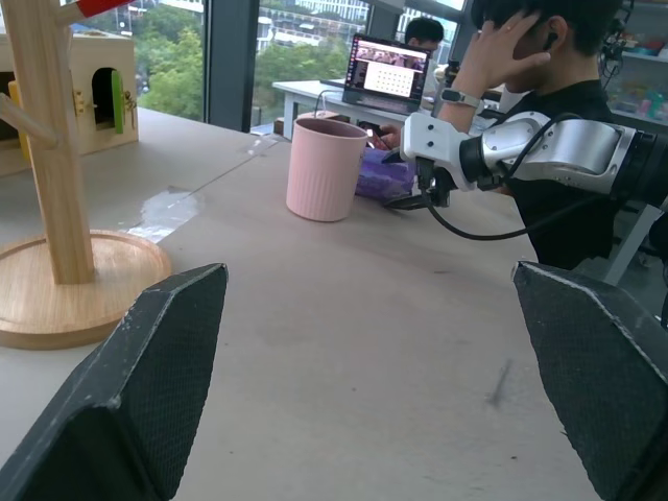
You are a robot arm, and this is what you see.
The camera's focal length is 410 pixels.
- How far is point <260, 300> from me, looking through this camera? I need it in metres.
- 0.321 metres.
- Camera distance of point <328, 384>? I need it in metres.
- 0.257 metres.
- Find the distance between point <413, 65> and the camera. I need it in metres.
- 1.382 metres.
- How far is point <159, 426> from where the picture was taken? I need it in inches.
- 2.5 inches.
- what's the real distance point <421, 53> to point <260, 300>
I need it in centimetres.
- 130.1 centimetres.
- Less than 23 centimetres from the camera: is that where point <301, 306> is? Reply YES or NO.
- NO.
